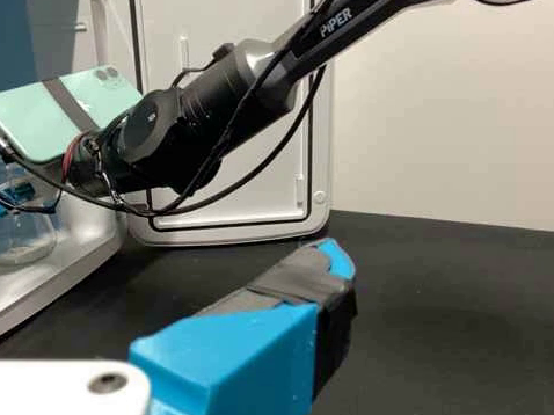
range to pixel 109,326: 48.9 cm.
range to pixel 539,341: 47.6 cm.
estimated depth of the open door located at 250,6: 60.1 cm.
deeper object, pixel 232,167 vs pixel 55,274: Pixel 232,167.
